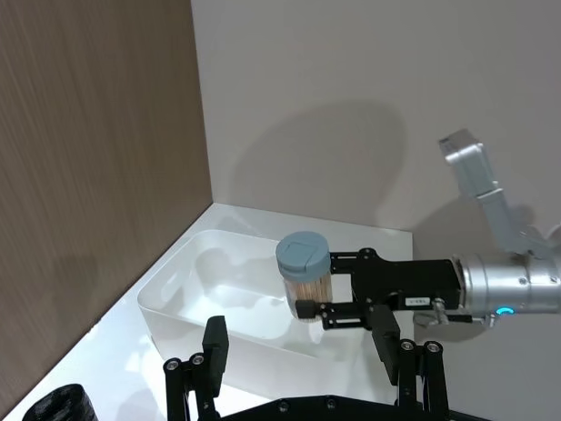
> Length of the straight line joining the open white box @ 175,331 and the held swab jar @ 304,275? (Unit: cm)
22.4cm
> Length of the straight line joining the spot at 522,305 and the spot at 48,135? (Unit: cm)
56.2cm
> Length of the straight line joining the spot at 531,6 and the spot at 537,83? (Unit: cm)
12.3cm
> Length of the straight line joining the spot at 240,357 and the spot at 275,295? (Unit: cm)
20.3cm
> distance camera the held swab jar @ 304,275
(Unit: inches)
13.2in
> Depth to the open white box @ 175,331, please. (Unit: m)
0.464m
